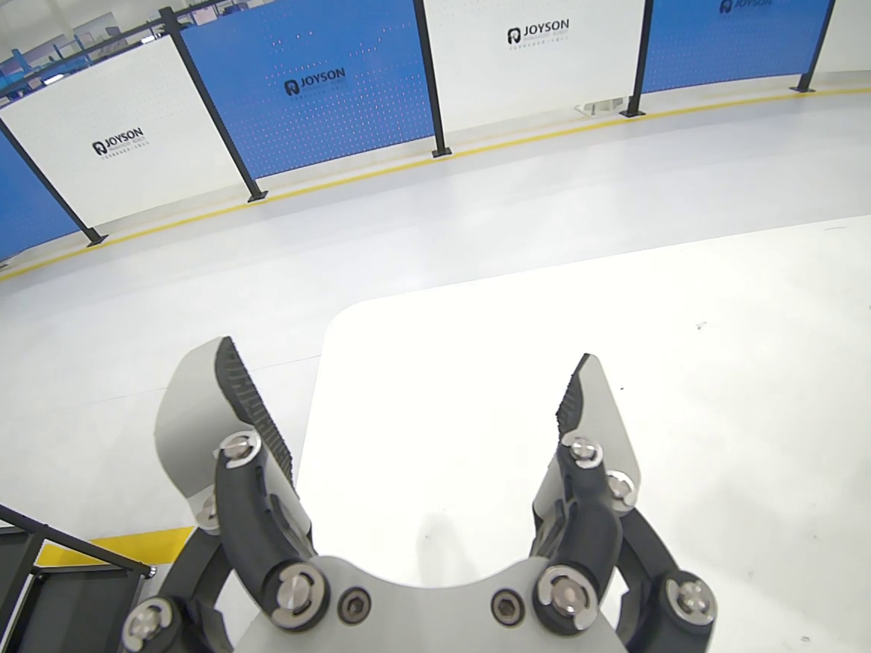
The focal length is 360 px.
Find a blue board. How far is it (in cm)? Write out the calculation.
Pixel: (317, 74)
Edges: (213, 100), (419, 49)
Size in pixels = sqrt((419 - 213)^2 + (100 - 49)^2) = 212 px
Physical size ≈ 127.9 cm
Depth = focal length * physical size / size in pixels = 360 * 127.9 / 212 = 217.2 cm
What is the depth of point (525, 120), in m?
2.454
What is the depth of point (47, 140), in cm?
204.7
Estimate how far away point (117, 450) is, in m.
1.257
